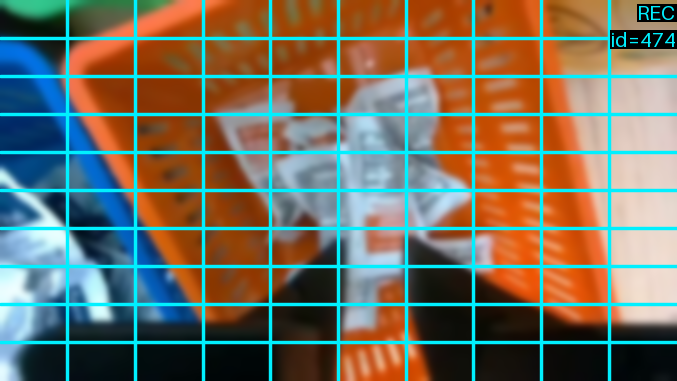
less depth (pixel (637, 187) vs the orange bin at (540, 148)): The orange bin at (540, 148).
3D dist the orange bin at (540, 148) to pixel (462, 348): 6.5 cm.
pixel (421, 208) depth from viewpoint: 13.7 cm.
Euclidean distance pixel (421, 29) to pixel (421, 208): 6.8 cm.
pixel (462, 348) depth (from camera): 6.5 cm.
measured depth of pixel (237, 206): 13.1 cm.
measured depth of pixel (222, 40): 9.5 cm.
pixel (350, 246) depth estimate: 13.5 cm.
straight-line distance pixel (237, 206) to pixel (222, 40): 6.0 cm.
